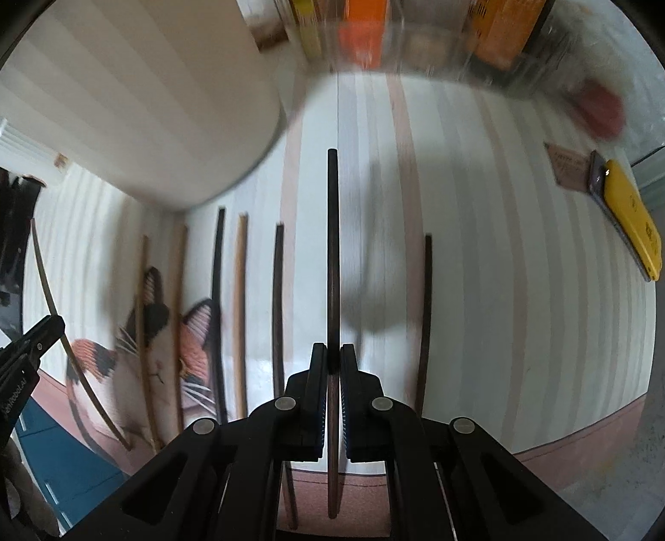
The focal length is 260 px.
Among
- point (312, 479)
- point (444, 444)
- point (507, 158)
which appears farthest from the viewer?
point (507, 158)

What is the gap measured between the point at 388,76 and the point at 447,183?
124mm

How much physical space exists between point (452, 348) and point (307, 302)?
10.3cm

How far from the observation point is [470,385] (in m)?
0.15

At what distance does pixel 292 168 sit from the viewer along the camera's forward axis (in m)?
0.19

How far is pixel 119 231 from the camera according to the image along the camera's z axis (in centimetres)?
19.8

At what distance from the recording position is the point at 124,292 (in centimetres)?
18.8

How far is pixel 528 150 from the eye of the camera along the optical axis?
174 millimetres

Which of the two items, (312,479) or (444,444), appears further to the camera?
(312,479)

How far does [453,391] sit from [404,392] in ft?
0.12

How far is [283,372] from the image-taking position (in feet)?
0.54

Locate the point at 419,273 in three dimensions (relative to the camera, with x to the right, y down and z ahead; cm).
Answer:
(5.7, 0.2, 16.7)

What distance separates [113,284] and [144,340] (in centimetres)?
7.1

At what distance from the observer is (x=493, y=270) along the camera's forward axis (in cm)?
16.3

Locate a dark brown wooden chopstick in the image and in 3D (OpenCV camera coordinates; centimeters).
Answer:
(333, 250), at (0.0, -1.0, 13.5)

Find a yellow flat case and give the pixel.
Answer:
(635,220)

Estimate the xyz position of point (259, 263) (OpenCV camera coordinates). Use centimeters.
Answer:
(-5.1, -0.5, 17.8)

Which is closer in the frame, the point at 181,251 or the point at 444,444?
the point at 444,444

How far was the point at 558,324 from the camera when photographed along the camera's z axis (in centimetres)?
15.1
